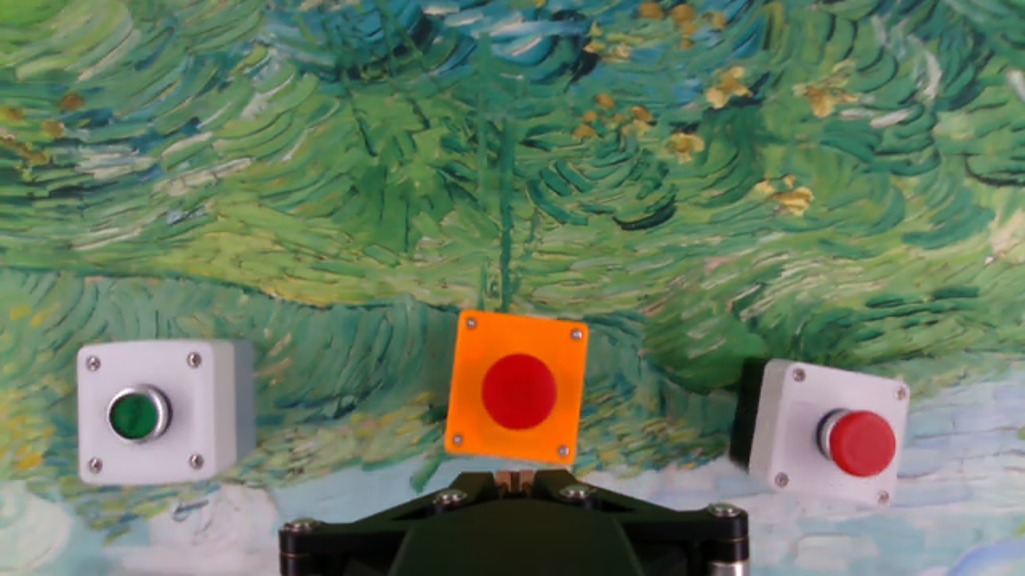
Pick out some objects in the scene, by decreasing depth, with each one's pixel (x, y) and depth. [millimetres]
white box with red button: [820, 431]; 398 mm
white box with green button: [170, 410]; 378 mm
orange box with red button: [518, 381]; 377 mm

